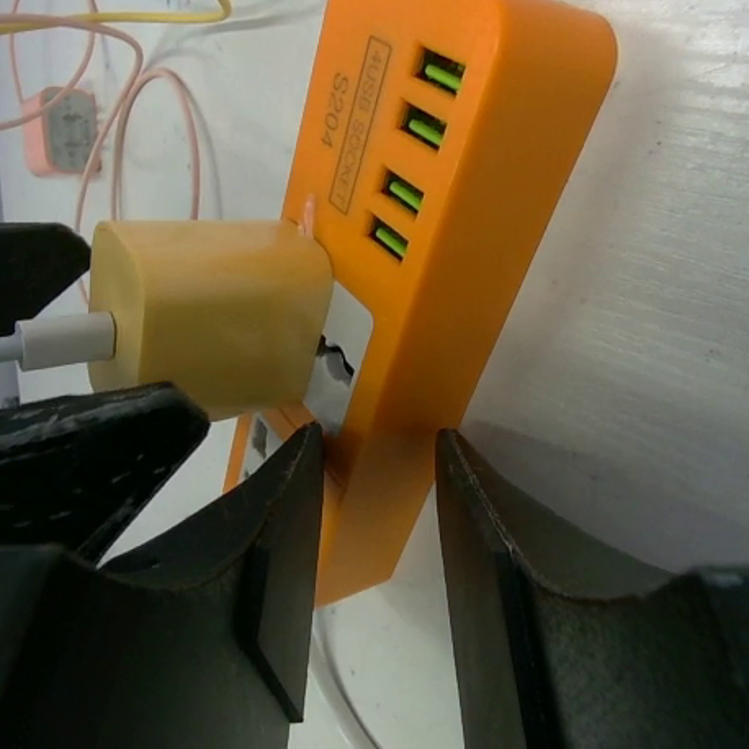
If my eyes are on the orange power strip and I'm where the camera is, should I glance left or right to spot the yellow plug?
Answer: Left.
In a right-to-left scan of the image, is the yellow plug met before or after the midpoint?
Answer: After.
